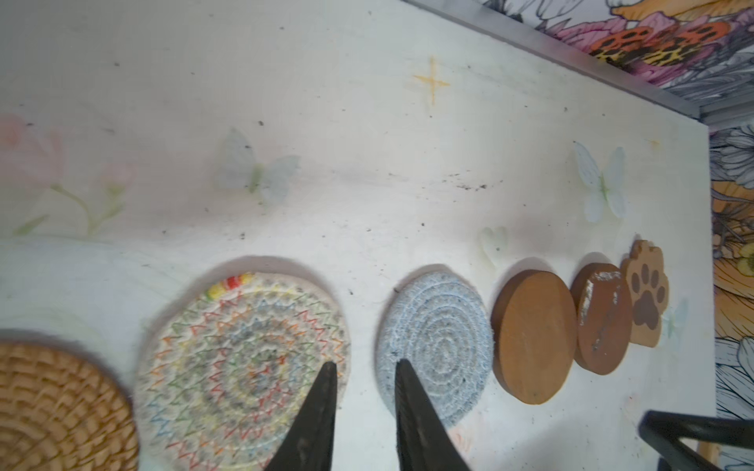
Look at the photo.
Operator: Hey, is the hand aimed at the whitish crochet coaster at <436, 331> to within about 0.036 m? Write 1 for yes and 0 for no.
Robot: 0
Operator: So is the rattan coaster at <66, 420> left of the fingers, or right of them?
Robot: Left.
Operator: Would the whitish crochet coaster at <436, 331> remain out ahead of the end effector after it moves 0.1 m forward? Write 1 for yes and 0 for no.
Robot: 0
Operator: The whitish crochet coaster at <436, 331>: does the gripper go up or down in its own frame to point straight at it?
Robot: Go down.
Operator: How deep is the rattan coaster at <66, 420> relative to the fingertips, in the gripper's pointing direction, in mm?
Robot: 7 mm from the fingertips.
